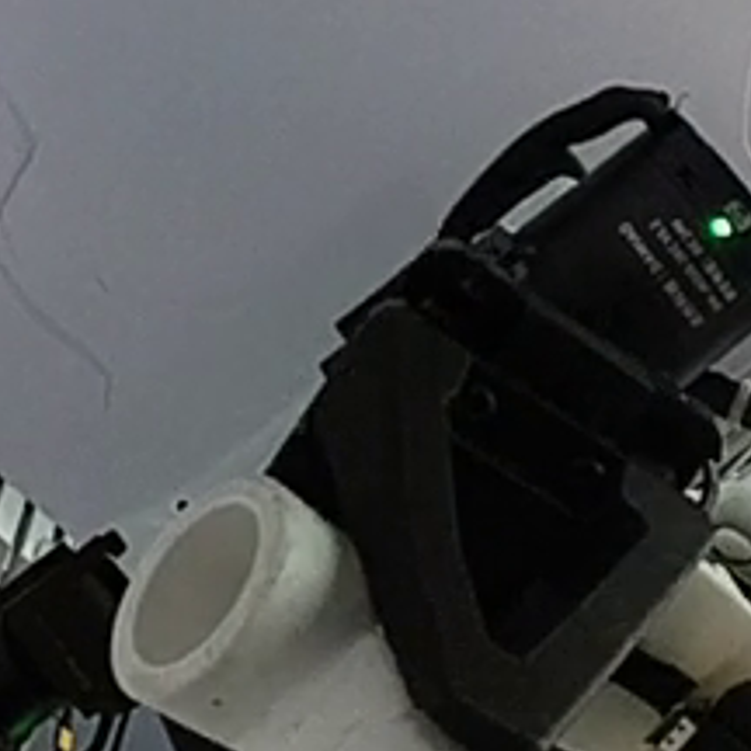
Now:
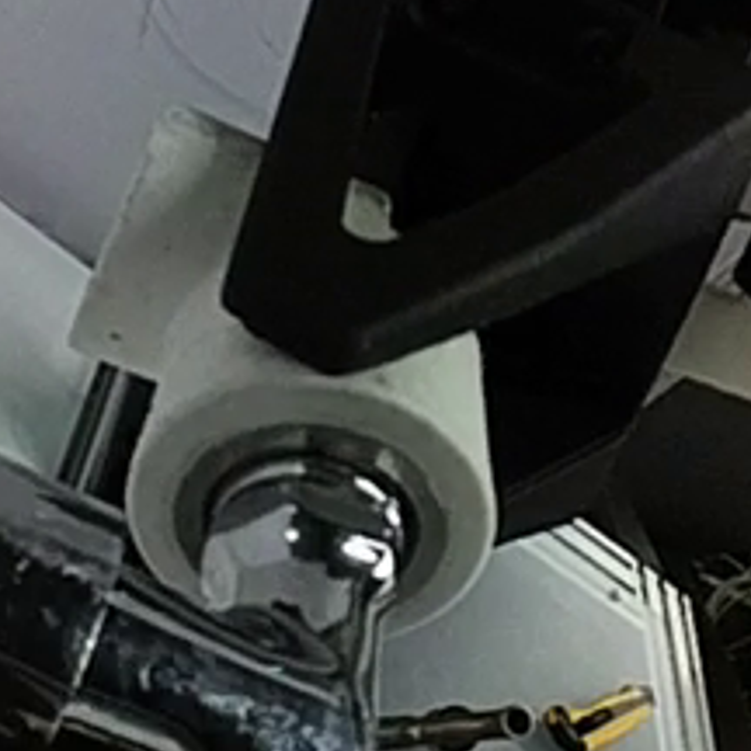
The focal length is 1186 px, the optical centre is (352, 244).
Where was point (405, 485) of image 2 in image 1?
moved
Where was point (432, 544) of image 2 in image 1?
moved
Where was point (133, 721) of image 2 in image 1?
moved
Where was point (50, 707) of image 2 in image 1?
moved
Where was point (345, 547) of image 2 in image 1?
moved
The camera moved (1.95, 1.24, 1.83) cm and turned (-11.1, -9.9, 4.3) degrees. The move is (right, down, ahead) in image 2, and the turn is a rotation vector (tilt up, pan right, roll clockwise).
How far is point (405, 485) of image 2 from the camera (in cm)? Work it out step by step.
Match in image 1: it moved, so can't triangulate
Depth ≈ 11.1 cm
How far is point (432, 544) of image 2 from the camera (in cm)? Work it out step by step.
Match in image 1: it moved, so can't triangulate
Depth ≈ 11.4 cm
